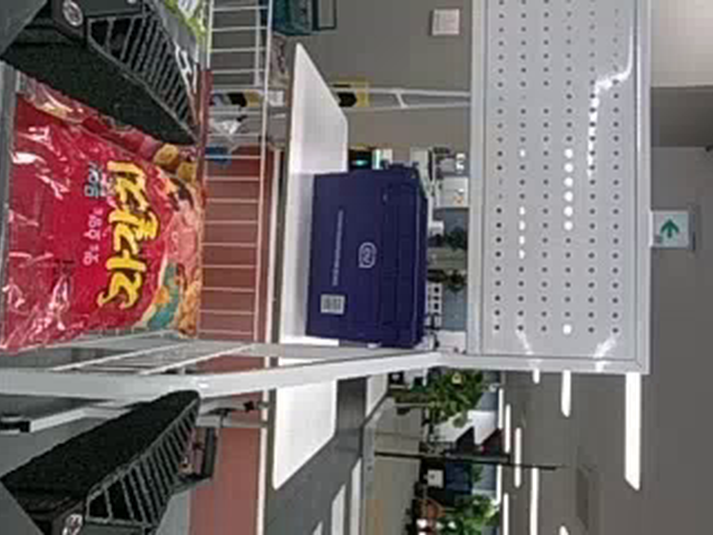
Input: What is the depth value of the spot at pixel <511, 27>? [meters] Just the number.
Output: 0.547
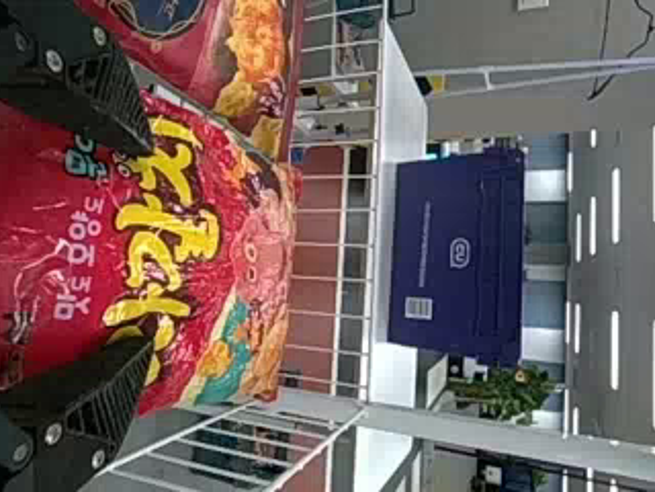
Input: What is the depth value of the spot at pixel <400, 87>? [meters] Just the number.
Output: 1.254
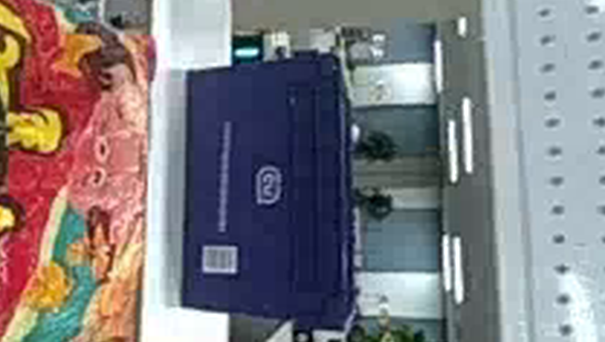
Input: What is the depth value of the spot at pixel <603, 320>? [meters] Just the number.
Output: 0.368
